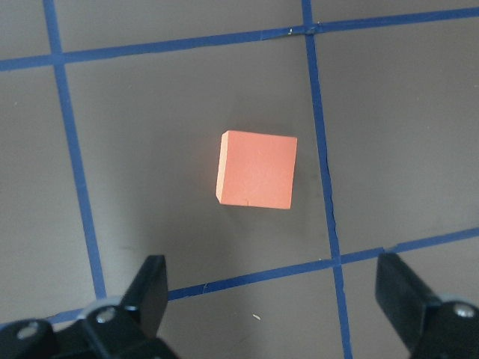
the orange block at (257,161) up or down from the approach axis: up
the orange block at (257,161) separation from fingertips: 142 mm
